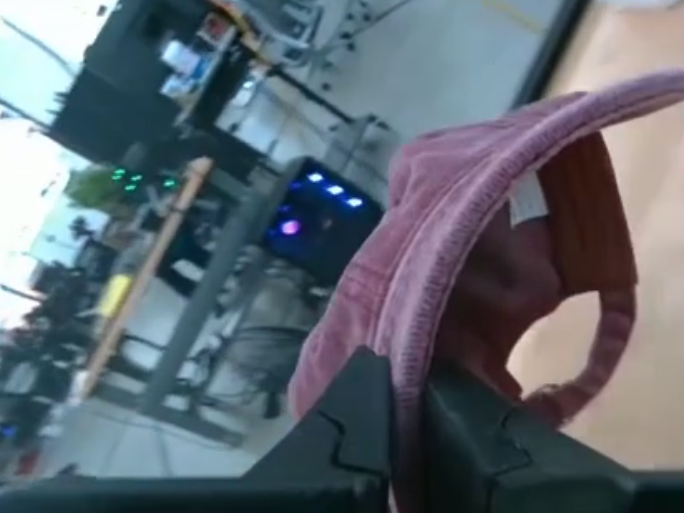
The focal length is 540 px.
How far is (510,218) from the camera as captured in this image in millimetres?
134

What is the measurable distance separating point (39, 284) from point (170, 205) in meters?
1.521

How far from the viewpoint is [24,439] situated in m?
3.552

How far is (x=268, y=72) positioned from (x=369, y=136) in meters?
0.713

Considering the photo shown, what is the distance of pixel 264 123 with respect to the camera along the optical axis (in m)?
3.122

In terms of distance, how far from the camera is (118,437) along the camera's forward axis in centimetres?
368.9

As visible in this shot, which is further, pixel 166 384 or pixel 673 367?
pixel 166 384

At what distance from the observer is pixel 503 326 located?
0.136 meters

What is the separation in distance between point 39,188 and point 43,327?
0.898m

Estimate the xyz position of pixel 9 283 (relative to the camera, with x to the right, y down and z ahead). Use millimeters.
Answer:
(-2064, 164, 3298)

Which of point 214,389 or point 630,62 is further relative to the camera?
point 214,389

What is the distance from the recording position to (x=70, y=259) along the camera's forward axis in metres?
3.189

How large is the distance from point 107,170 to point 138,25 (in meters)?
0.776

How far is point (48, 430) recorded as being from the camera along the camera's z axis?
3.580m

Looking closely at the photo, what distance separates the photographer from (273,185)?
263.7cm

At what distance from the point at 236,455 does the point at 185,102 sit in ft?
5.919

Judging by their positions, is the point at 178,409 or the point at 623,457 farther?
the point at 178,409

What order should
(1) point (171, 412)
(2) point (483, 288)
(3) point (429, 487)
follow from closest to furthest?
(3) point (429, 487) → (2) point (483, 288) → (1) point (171, 412)

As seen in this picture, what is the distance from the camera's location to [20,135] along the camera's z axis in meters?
3.156

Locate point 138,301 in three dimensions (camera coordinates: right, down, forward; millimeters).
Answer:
(-895, 197, 2356)

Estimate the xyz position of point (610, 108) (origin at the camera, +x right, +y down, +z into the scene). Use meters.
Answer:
(0.047, -0.026, 0.095)

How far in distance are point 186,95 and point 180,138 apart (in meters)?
0.286

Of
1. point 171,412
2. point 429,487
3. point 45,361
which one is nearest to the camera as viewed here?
point 429,487
